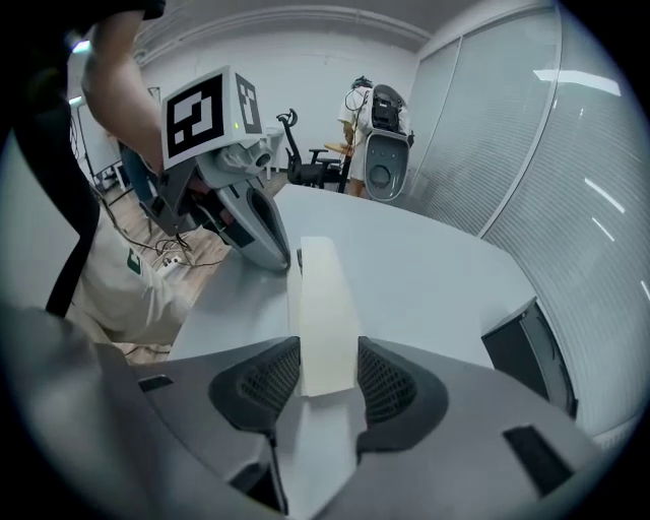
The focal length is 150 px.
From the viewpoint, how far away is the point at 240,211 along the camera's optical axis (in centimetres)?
12.1

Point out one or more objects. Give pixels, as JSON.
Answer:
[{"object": "cream glasses case", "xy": [322, 295]}]

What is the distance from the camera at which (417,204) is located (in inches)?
57.40

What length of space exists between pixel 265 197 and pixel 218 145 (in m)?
0.090

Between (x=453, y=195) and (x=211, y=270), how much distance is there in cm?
198.7

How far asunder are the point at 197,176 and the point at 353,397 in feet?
0.815

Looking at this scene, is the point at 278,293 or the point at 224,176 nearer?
the point at 224,176

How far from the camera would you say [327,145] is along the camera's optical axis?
1391 mm

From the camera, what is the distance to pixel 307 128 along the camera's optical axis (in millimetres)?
2161

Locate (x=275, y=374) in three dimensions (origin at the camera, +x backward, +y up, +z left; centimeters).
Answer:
(-7.9, -6.8, 3.2)

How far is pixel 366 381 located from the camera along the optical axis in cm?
9.3

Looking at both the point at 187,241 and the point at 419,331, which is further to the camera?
the point at 187,241

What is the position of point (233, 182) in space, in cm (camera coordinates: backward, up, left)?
(-11.7, 7.2, 8.6)

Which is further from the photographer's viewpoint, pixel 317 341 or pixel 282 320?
pixel 282 320

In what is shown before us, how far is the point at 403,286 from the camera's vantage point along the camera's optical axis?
234mm

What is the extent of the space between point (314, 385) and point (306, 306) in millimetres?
66

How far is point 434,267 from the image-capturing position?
283 mm

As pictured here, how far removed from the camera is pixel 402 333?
0.179 m
